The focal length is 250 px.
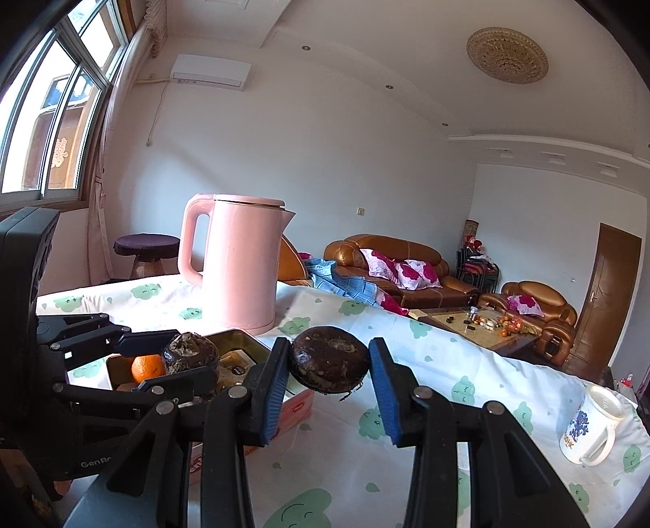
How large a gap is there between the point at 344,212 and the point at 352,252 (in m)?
0.577

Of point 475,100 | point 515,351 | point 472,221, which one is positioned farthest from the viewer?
point 472,221

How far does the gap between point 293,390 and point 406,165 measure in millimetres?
3542

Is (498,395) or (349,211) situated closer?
(498,395)

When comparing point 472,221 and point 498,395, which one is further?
point 472,221

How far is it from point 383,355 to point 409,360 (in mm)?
322

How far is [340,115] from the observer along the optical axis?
98.35 inches

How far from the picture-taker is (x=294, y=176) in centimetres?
250.3

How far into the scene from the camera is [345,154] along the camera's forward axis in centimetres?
268.7

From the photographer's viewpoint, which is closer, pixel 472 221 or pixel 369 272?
pixel 369 272

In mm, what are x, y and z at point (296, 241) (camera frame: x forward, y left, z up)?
(2728, 350, 429)

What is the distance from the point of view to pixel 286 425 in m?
0.224

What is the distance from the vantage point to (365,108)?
259.3cm

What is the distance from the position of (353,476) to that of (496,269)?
4.323 m

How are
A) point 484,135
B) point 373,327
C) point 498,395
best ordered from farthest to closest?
point 484,135, point 373,327, point 498,395

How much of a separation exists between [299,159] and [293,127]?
0.375m

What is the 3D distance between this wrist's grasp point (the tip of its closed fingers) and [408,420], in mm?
67

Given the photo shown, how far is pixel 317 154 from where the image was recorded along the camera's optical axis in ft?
8.326

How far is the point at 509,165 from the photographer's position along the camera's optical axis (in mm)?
3308

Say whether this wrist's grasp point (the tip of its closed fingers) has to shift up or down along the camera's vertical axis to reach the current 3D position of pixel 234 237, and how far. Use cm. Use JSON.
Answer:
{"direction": "up", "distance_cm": 10.1}

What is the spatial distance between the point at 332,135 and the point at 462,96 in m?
1.791

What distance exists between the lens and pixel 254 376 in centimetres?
8.9

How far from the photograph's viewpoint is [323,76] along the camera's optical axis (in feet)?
7.277

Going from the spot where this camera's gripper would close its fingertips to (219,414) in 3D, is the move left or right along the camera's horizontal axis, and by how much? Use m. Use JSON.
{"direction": "left", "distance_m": 0.035}

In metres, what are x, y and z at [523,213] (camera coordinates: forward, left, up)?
(3.163, -3.314, 1.119)

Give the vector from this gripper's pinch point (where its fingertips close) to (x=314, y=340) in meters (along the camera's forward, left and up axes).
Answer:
(-0.013, 0.007, 0.008)

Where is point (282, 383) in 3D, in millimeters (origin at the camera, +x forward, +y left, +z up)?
(97, 19, -43)
